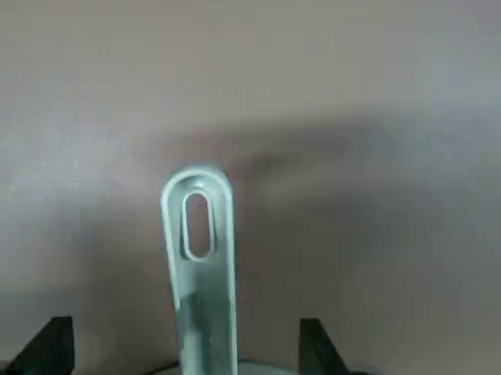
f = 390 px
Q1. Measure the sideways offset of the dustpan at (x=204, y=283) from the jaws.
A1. 6 millimetres right.

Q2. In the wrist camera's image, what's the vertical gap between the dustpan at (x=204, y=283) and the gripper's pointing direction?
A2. 4 millimetres up.

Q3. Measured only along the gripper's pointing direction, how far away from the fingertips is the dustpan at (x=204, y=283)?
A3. 37 millimetres.

